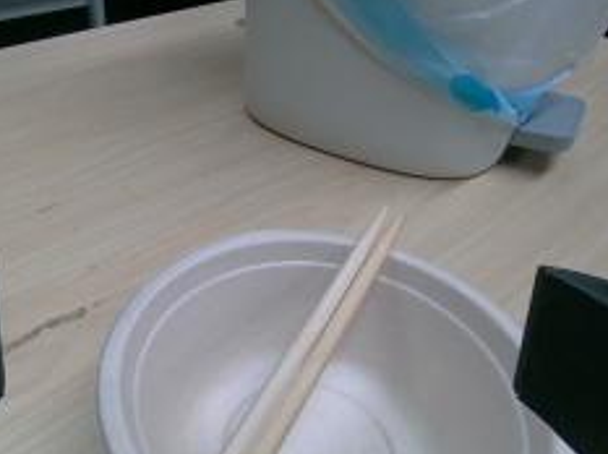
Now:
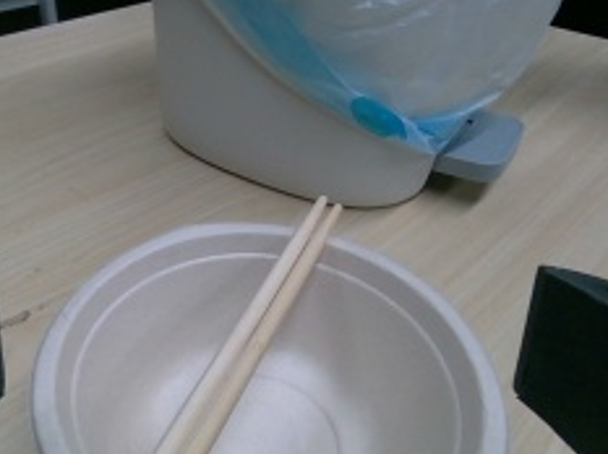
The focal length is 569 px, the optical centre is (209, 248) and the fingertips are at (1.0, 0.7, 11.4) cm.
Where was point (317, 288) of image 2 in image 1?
[377, 299]
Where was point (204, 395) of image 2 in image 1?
[270, 402]
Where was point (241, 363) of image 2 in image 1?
[305, 371]
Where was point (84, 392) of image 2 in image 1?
[146, 391]
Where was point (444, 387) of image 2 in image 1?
[508, 407]
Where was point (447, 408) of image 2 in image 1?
[512, 429]
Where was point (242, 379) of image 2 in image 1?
[308, 389]
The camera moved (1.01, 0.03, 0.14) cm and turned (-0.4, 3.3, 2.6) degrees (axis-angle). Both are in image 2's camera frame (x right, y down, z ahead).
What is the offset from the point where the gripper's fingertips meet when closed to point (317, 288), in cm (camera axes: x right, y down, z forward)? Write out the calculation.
Match in image 1: (377, 299)
Lens distortion: small
With the camera's turn undone = (377, 299) rotated by (0.4, -3.3, -2.6) degrees = (344, 287)
Shift in x = 344 - 317 = 27 px
Pixels from centre = 344 - 209 = 135 px
Depth = (focal length * move right - pixels from centre * move ahead) / shift = (569 * 1.01 - 135 * 0.14) / 27 = (574.69 - 18.9) / 27 = 555.79 / 27 = 20.6 cm
Right of the camera = (x - centre x) * depth / focal length = (317 - 209) * 20.6 / 569 = 3.9 cm
Down from the camera = (y - centre y) * depth / focal length = (288 - 248) * 20.6 / 569 = 1.4 cm
From the fingertips = (right, down, depth) - fingertips = (3.9, 1.4, 20.6) - (1.0, 0.7, 11.4) = (2.9, 0.7, 9.2) cm
Between the fingers? no
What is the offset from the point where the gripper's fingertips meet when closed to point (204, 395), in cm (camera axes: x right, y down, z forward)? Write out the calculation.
Match in image 1: (270, 402)
Lens distortion: small
With the camera's turn undone = (270, 402) rotated by (0.4, -3.3, -2.6) degrees = (244, 395)
Shift in x = 244 - 204 = 40 px
Pixels from centre = 244 - 209 = 35 px
Depth = (focal length * move right - pixels from centre * move ahead) / shift = (569 * 1.01 - 35 * 0.14) / 40 = (574.69 - 4.9) / 40 = 569.79 / 40 = 14.2 cm
Right of the camera = (x - centre x) * depth / focal length = (204 - 209) * 14.2 / 569 = -0.1 cm
Down from the camera = (y - centre y) * depth / focal length = (395 - 248) * 14.2 / 569 = 3.7 cm
From the fingertips = (right, down, depth) - fingertips = (-0.1, 3.7, 14.2) - (1.0, 0.7, 11.4) = (-1.1, 3.0, 2.8) cm
Between the fingers? no
